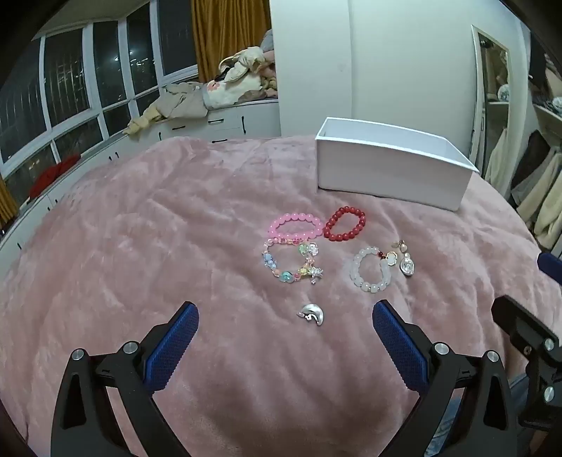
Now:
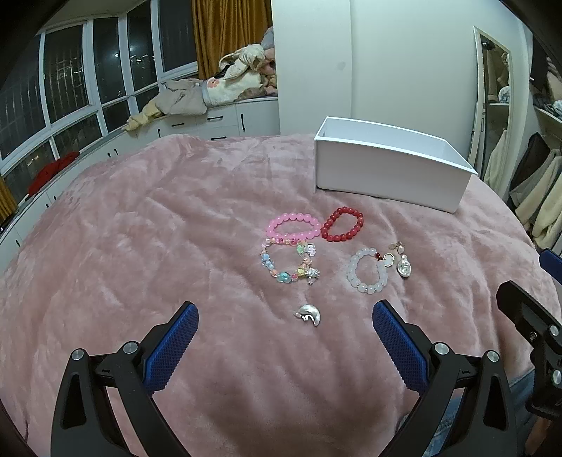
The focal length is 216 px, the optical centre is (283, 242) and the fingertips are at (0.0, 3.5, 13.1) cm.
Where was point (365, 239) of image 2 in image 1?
[368, 238]
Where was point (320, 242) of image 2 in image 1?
[322, 242]
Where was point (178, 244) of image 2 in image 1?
[180, 245]
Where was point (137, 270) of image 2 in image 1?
[139, 271]
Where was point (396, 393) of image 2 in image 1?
[400, 393]
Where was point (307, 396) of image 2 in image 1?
[311, 397]
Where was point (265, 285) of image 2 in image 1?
[268, 285]
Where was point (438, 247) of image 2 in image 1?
[441, 245]
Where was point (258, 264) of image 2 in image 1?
[260, 264]
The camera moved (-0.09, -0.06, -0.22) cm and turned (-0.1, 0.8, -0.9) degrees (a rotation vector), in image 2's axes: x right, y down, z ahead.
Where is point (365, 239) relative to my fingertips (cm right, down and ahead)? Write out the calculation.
Match in image 1: (368, 238)
Lens distortion: small
With the camera's turn undone = (368, 238) rotated by (0.1, -0.8, 0.9) degrees = (365, 239)
Shift in x = 365 - 365 = 0 px, too small to triangulate
Depth by eye: about 29.4 cm
Right of the camera: about 11.8 cm
Down from the camera: about -0.4 cm
Offset = (right, down, depth) - fingertips = (11.8, -0.4, 29.4) - (0.0, 3.5, 13.1) = (11.8, -3.9, 16.3) cm
If I closed now, would that point be between the fingertips? no
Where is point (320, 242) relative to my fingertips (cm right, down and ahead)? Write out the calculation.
Match in image 1: (322, 242)
Lens distortion: small
With the camera's turn undone = (322, 242) rotated by (0.1, -0.8, 0.9) degrees = (319, 242)
Shift in x = 319 - 320 = -1 px, too small to triangulate
Depth by eye: about 29.9 cm
Right of the camera = (x - centre x) * depth / focal length = (320 - 283) * 29.9 / 216 = 5.1 cm
Down from the camera = (y - centre y) * depth / focal length = (242 - 242) * 29.9 / 216 = 0.0 cm
Offset = (right, down, depth) - fingertips = (5.1, 0.0, 29.9) - (0.0, 3.5, 13.1) = (5.1, -3.5, 16.8) cm
If I closed now, would that point be between the fingertips? no
